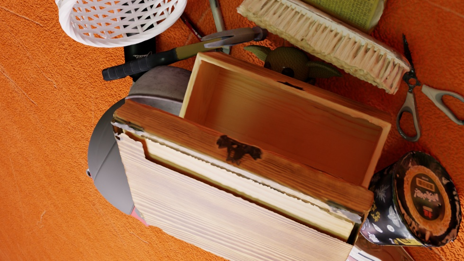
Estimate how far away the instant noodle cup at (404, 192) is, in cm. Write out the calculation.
Opposite edges: (365, 219), (461, 219)
Physical size ~ 14.4 cm
Size in the image = 461 - 365 = 96 px
Focal length ~ 430 px
Depth = focal length * physical size / size in the image = 430 * 14.4 / 96 = 64.5 cm
